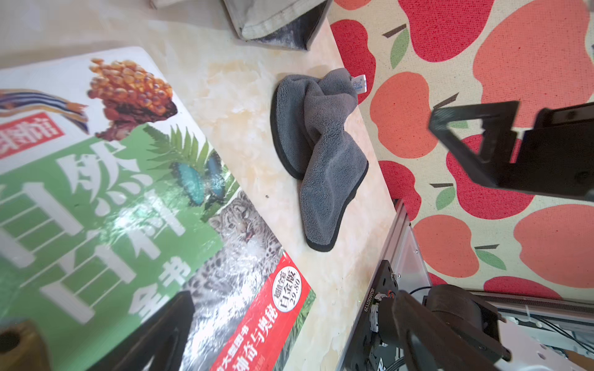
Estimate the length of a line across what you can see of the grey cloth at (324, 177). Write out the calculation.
Real size ~ 21.7 cm
Opposite edges: (308, 76), (335, 240)
Size in the image = sqrt((335 - 308)**2 + (240 - 76)**2) = 166 px
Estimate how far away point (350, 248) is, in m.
0.34
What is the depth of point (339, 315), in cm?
28.7
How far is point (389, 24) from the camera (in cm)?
43.4
